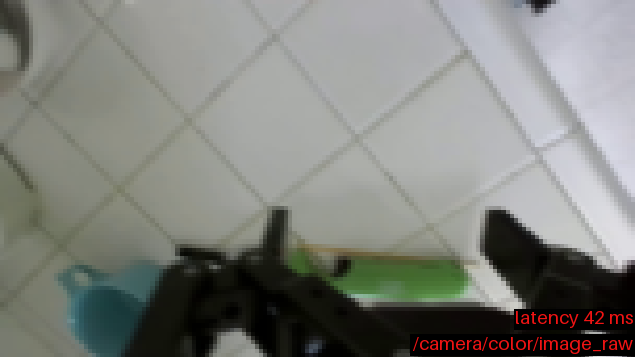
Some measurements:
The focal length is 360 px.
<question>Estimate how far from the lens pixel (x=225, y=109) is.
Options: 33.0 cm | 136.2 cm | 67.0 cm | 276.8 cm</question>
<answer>33.0 cm</answer>
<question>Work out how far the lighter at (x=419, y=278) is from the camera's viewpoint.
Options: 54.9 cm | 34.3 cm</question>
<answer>34.3 cm</answer>
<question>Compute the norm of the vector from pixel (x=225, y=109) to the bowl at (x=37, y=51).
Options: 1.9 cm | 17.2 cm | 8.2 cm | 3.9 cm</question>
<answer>17.2 cm</answer>
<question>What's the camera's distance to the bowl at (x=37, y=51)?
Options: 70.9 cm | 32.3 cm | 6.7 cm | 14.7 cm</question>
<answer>32.3 cm</answer>
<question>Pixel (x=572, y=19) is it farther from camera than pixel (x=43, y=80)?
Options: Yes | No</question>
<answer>Yes</answer>
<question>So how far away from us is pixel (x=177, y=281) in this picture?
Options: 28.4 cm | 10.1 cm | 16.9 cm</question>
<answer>10.1 cm</answer>
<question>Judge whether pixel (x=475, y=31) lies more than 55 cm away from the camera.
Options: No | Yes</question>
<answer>No</answer>
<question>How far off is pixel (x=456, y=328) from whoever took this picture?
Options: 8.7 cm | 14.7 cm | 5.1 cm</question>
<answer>8.7 cm</answer>
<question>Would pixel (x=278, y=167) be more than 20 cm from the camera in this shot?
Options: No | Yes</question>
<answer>Yes</answer>
